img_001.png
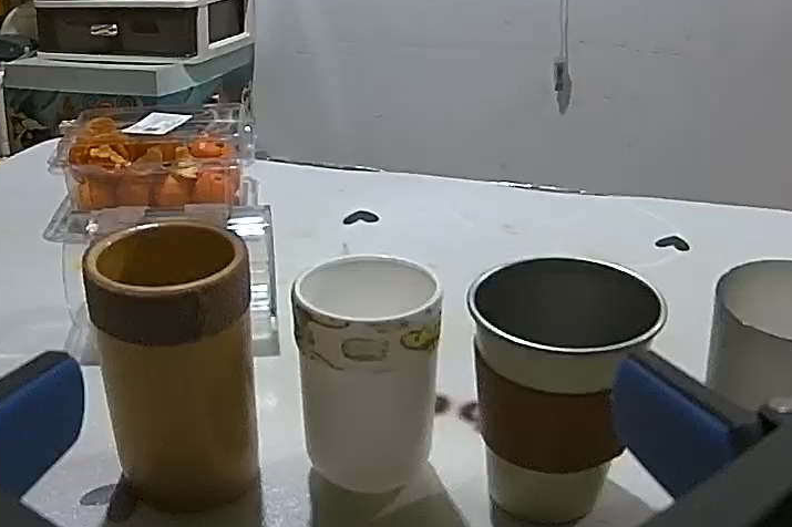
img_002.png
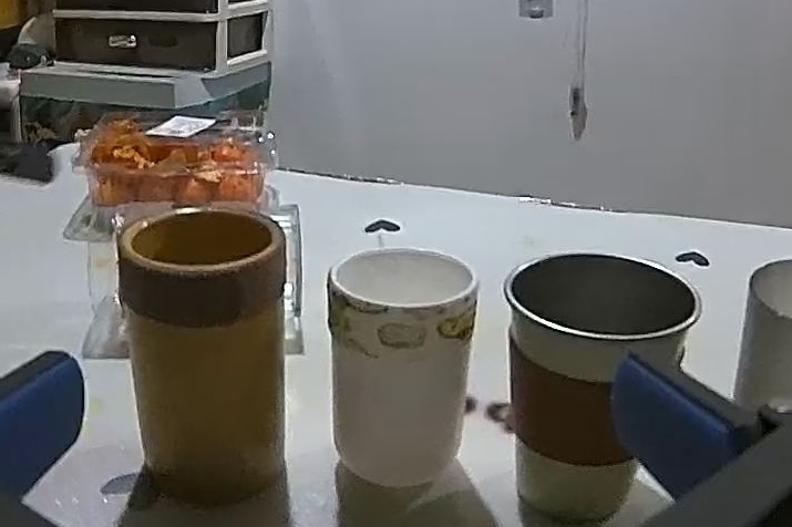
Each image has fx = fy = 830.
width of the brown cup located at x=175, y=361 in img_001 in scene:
6.6 centimetres
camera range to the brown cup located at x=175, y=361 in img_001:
32.4 centimetres
